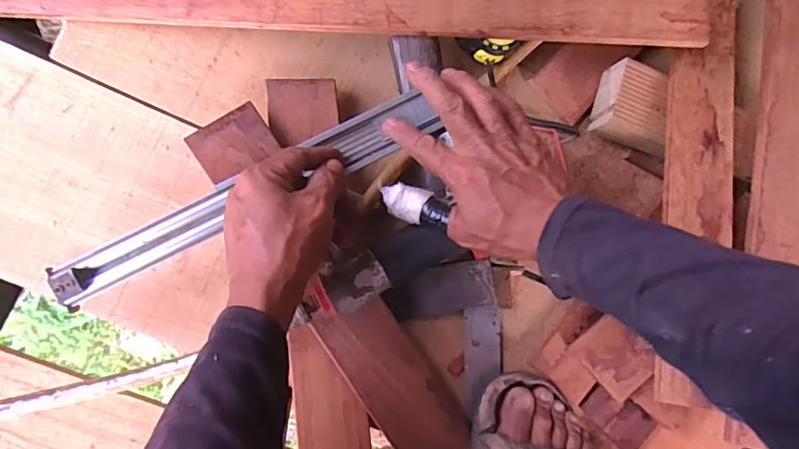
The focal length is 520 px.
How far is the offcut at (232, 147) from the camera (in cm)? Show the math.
Edges: (199, 164), (267, 124)
Actual size ≈ 6.7 cm
Size in pixels = √((267 - 199)² + (164 - 124)²) = 79 px
Depth = focal length × actual size / size in pixels = 520 × 6.7 / 79 = 44.1 cm
